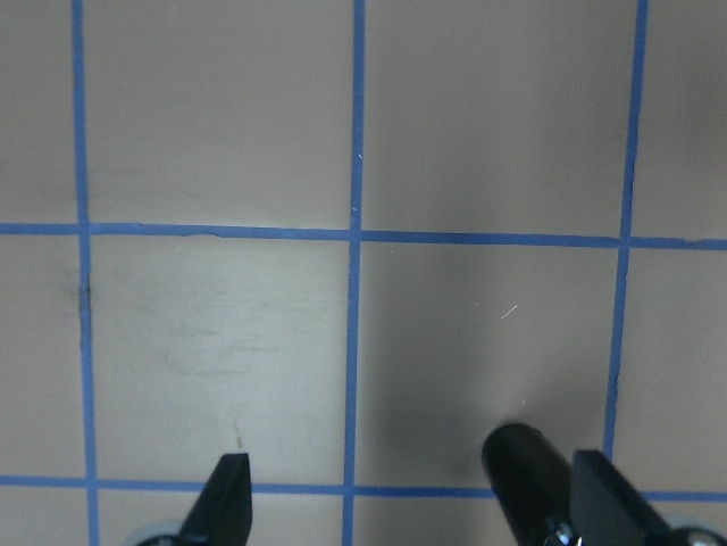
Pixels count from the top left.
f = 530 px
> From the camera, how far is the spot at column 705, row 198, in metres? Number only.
0.466
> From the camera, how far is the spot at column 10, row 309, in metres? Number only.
0.473
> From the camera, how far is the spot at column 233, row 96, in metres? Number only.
0.455
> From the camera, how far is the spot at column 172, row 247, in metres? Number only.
0.468
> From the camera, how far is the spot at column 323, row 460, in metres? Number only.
0.489
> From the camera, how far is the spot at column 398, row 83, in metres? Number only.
0.455
